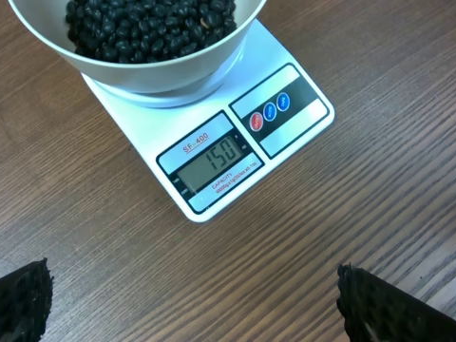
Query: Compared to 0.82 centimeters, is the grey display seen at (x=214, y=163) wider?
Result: Yes
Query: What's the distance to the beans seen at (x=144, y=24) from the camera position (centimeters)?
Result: About 21.7 centimeters
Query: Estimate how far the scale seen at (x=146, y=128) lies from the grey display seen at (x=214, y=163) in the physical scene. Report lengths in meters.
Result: About 0.060 meters
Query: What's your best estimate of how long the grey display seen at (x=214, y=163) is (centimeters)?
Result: About 5.0 centimeters
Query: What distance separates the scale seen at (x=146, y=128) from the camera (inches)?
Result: About 9.6 inches
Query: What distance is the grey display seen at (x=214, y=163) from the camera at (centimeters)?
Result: About 24.1 centimeters
